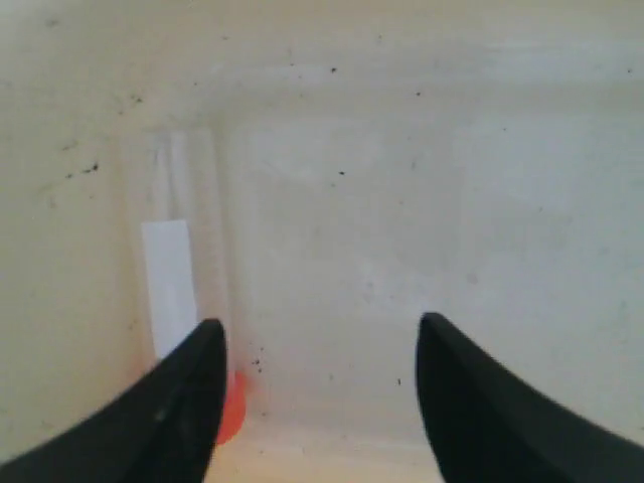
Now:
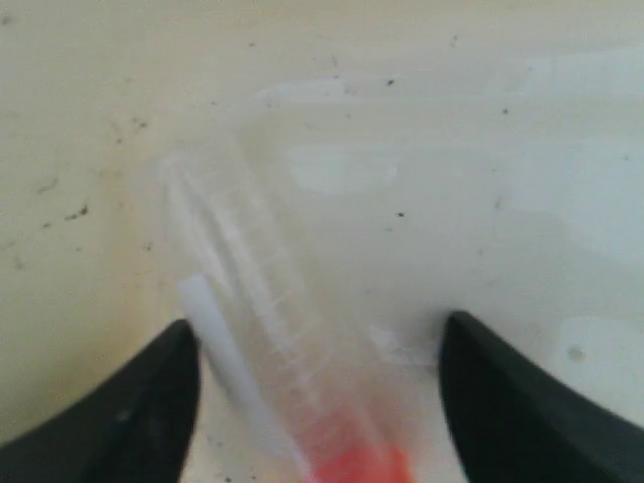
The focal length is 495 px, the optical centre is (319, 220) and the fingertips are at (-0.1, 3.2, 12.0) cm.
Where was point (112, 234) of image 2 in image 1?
[115, 187]
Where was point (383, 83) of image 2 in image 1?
[329, 70]
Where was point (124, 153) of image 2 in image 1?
[125, 123]
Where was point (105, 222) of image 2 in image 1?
[110, 177]
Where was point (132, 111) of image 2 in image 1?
[132, 89]
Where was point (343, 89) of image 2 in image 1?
[297, 74]
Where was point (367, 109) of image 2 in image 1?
[316, 90]
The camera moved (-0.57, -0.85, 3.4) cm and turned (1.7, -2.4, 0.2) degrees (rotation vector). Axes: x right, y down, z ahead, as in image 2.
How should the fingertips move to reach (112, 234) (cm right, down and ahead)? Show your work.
Same point in image 1: (115, 187)
Lens distortion: small
Without the rotation = (115, 187) rotated by (-1.7, 2.4, -0.2) degrees = (139, 203)
Parallax in y = 203 - 234 = -31 px
Pixels from centre = 203 - 220 = -17 px
Depth = (focal length * move down - pixels from centre * move ahead) / parallax = (495 * (-0.85) - (-17) * 3.4) / (-31) = (-420.75 - (-57.8)) / (-31) = -362.95 / (-31) = 11.7 cm
Right of the camera = (x - centre x) * depth / focal length = (112 - 319) * 11.7 / 495 = -4.9 cm
Down from the camera = (y - centre y) * depth / focal length = (234 - 220) * 11.7 / 495 = 0.3 cm
From the fingertips = (right, down, depth) - fingertips = (-4.9, 0.3, 11.7) - (-0.1, 3.2, 12.0) = (-4.8, -2.9, -0.3) cm
If I closed now, would that point be between the fingertips? no
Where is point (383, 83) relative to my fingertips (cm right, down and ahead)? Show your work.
Same point in image 1: (329, 70)
Lens distortion: small
Without the rotation = (329, 70) rotated by (-1.7, 2.4, -0.2) degrees = (349, 86)
Parallax in x = 349 - 383 = -34 px
Pixels from centre = 349 - 319 = 30 px
Depth = (focal length * move right - pixels from centre * move ahead) / parallax = (495 * (-0.57) - 30 * 3.4) / (-34) = (-282.15 - 102) / (-34) = -384.15 / (-34) = 11.3 cm
Right of the camera = (x - centre x) * depth / focal length = (383 - 319) * 11.3 / 495 = 1.5 cm
Down from the camera = (y - centre y) * depth / focal length = (83 - 220) * 11.3 / 495 = -3.1 cm
From the fingertips = (right, down, depth) - fingertips = (1.5, -3.1, 11.3) - (-0.1, 3.2, 12.0) = (1.6, -6.3, -0.7) cm
If I closed now, would that point be between the fingertips? no
